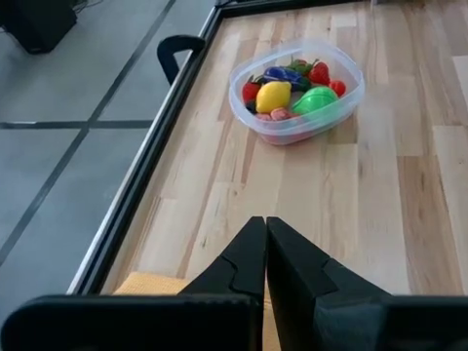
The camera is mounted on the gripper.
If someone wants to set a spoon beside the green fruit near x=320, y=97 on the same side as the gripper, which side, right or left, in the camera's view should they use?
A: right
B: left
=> B
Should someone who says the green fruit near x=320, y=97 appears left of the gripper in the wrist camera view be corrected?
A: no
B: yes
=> B
